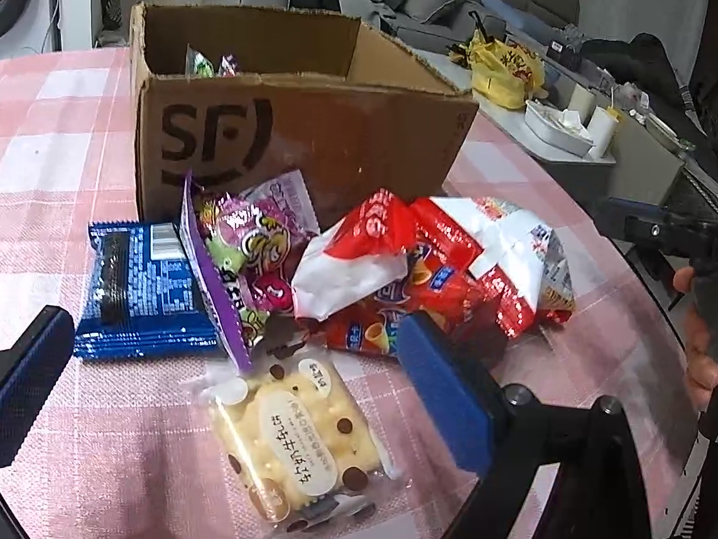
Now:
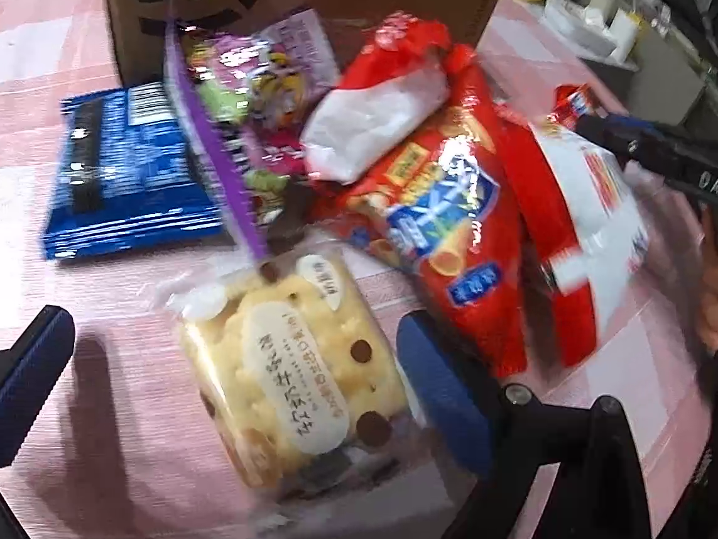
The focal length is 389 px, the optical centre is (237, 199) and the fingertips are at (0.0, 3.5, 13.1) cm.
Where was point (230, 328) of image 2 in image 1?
[249, 411]
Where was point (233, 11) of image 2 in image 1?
[237, 171]
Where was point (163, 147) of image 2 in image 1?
[175, 280]
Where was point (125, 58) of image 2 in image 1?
[147, 200]
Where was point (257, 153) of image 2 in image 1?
[248, 294]
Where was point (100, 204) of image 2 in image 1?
[124, 320]
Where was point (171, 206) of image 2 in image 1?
[181, 327]
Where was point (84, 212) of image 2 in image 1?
[110, 324]
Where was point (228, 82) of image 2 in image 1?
[230, 239]
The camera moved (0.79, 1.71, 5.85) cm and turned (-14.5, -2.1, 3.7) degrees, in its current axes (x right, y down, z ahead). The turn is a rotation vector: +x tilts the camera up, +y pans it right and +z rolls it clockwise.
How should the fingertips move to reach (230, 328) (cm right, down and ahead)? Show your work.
Same point in image 1: (249, 411)
Lens distortion: too large to triangulate
Estimated depth ≈ 12.8 cm
Right of the camera ≈ -0.2 cm
Down from the camera ≈ 4.4 cm
From the fingertips = (right, down, depth) − fingertips = (-0.2, 4.4, 12.8) − (0.0, 3.5, 13.1) = (-0.2, 0.9, -0.3) cm
If I closed now, would that point be between the fingertips? yes
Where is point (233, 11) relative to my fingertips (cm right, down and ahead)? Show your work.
Same point in image 1: (237, 171)
Lens distortion: too large to triangulate
Estimated depth ≈ 19.7 cm
Right of the camera ≈ -0.2 cm
Down from the camera ≈ -10.3 cm
From the fingertips = (right, down, depth) − fingertips = (-0.2, -10.3, 19.7) − (0.0, 3.5, 13.1) = (-0.2, -13.8, 6.6) cm
If I closed now, would that point be between the fingertips? no
